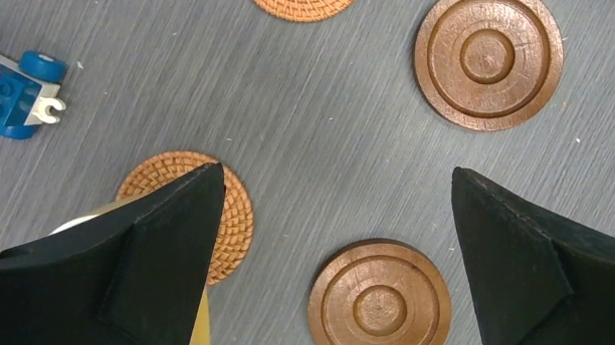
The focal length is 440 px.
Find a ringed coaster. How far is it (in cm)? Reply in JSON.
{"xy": [489, 42], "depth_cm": 32.0}
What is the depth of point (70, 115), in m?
0.33
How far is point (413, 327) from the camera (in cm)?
33.1
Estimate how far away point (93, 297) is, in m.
0.07
